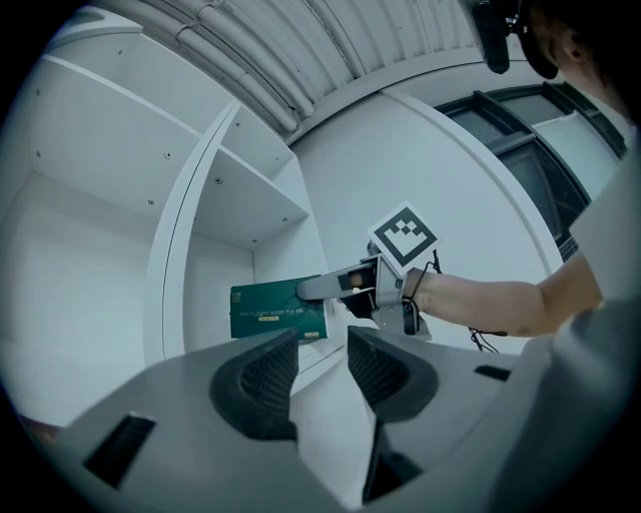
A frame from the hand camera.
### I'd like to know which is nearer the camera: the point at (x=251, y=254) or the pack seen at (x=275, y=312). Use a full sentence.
Measured from the camera, the closer of the point at (x=251, y=254) and the pack seen at (x=275, y=312) is the pack seen at (x=275, y=312).

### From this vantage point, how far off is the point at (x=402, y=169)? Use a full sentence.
The depth of the point at (x=402, y=169) is 66.4 cm.

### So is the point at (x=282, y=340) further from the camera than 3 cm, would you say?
yes

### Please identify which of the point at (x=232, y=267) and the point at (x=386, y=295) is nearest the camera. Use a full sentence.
Between the point at (x=232, y=267) and the point at (x=386, y=295), the one closer to the camera is the point at (x=386, y=295).

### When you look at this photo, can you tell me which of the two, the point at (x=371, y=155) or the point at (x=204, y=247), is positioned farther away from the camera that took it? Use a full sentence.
As for the point at (x=371, y=155) and the point at (x=204, y=247), the farther away is the point at (x=371, y=155).

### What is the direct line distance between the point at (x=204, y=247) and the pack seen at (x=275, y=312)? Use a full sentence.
The vector from the point at (x=204, y=247) to the pack seen at (x=275, y=312) has a length of 29.8 cm.

